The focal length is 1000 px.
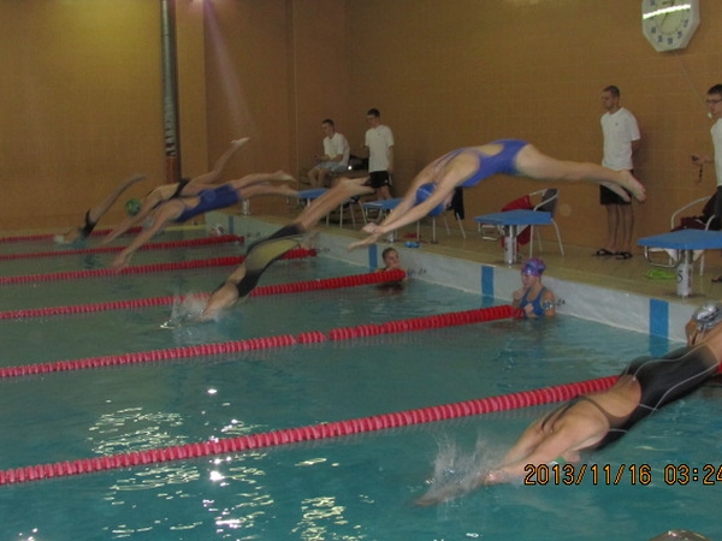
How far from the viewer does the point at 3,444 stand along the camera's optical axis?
5452mm

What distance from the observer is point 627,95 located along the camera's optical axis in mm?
10297

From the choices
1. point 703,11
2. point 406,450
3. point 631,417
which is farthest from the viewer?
point 703,11

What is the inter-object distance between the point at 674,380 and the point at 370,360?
3.06 m

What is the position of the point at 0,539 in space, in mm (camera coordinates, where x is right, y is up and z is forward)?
(-1530, -1142, 4256)

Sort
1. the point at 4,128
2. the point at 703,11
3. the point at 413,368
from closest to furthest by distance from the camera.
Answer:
the point at 413,368, the point at 703,11, the point at 4,128

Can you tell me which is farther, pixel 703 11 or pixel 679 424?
pixel 703 11

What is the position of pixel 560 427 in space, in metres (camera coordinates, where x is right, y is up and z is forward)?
(0.83, -0.66, 4.15)

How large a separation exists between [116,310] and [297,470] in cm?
452

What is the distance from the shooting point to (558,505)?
4486 mm

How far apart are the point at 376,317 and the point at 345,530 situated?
433 cm

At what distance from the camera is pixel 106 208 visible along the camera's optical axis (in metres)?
12.6

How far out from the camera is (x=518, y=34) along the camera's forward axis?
12.0 meters

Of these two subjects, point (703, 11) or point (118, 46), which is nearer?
point (703, 11)

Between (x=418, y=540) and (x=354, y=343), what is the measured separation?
3509 mm

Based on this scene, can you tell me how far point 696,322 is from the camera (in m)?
6.21

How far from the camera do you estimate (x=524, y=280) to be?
819 centimetres

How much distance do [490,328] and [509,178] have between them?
4.67 m

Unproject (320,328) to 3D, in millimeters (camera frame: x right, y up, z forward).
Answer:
(-329, -477, 8161)

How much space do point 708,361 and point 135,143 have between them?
12715 millimetres

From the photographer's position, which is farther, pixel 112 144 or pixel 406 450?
pixel 112 144

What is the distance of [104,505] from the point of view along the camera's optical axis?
4.59m

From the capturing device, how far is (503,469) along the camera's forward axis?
4.35 meters
